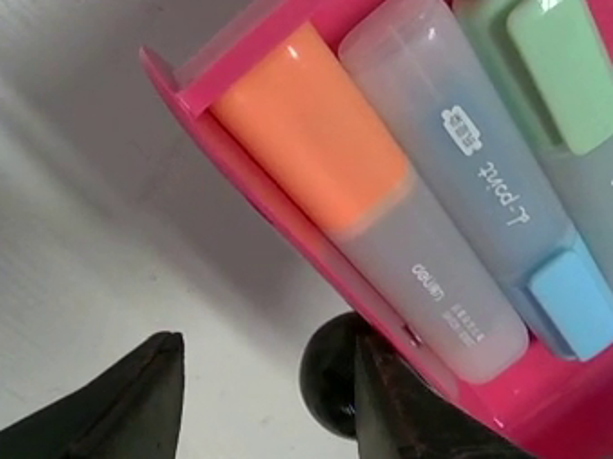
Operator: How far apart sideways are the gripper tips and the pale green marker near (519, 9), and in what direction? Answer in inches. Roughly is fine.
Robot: Right 2 inches
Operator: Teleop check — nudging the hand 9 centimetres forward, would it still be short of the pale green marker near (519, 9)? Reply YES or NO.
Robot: NO
